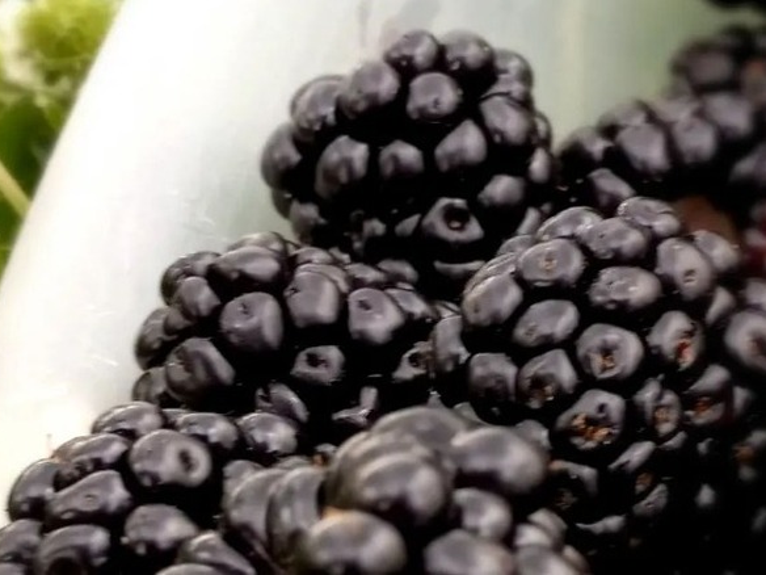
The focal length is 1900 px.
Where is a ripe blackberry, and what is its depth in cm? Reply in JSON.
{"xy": [631, 377], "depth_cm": 14.6}
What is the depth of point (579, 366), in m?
0.145
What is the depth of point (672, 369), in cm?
14.9
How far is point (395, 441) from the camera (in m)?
0.120
